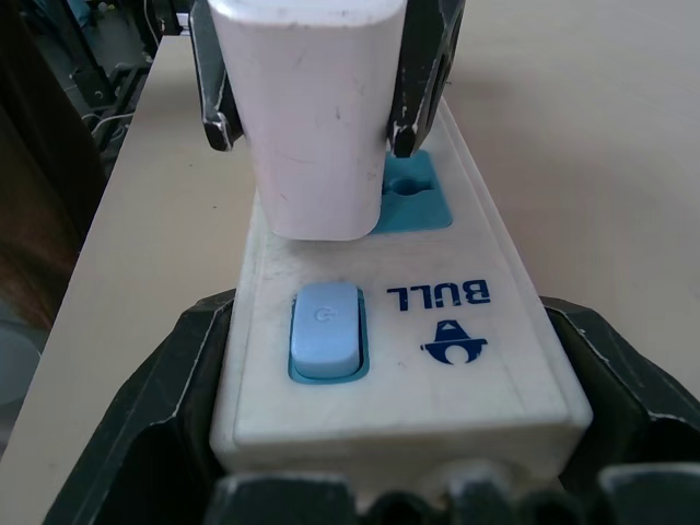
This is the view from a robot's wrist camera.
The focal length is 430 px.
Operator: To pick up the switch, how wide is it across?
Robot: About 0.4 inches
